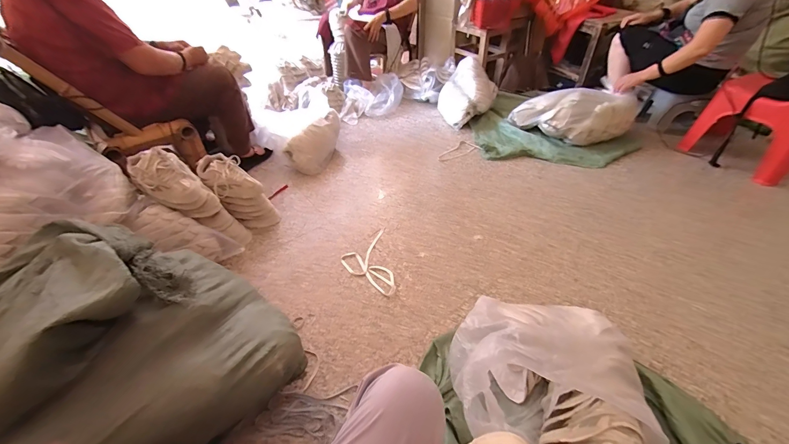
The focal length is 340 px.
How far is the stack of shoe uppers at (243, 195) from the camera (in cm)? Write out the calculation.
Opposite edges: (207, 155), (271, 226)
Real size ≈ 37.0 cm
Apparent size = √((271 − 207)² + (226 − 155)²) = 96 px
Distance from the camera = focal length × real size / apparent size = 340 × 37.0 / 96 = 131.0 cm
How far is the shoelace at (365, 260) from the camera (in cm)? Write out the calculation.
Opposite edges: (356, 252), (385, 296)
Real size ≈ 19.3 cm
Apparent size = √((385 − 356)² + (296 − 252)²) = 53 px
Distance from the camera = focal length × real size / apparent size = 340 × 19.3 / 53 = 123.8 cm
